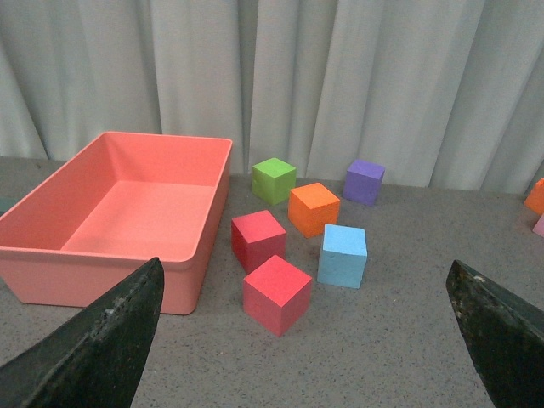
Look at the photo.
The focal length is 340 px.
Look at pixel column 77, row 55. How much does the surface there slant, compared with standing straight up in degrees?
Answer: Approx. 1°
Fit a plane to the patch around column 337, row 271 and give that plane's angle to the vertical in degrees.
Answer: Approx. 2°
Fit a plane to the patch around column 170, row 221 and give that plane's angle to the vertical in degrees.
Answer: Approx. 89°
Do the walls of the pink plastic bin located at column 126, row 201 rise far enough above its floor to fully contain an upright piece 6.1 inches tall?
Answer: No
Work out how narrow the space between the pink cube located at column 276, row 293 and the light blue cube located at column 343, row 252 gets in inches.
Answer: Approx. 2.0 inches
